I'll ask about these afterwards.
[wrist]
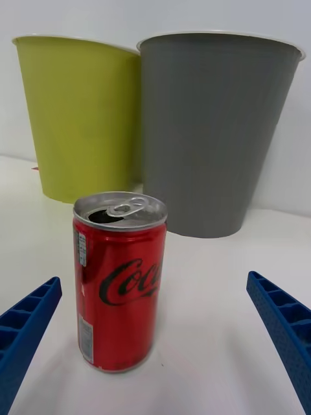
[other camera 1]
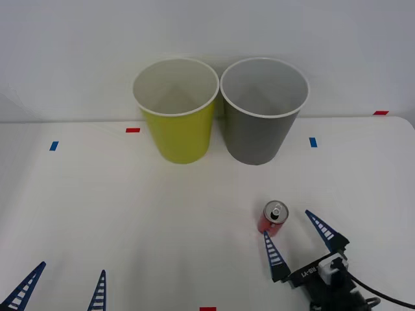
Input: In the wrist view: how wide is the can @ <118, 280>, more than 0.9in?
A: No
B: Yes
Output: B: Yes
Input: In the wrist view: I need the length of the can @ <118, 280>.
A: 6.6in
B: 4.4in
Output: B: 4.4in
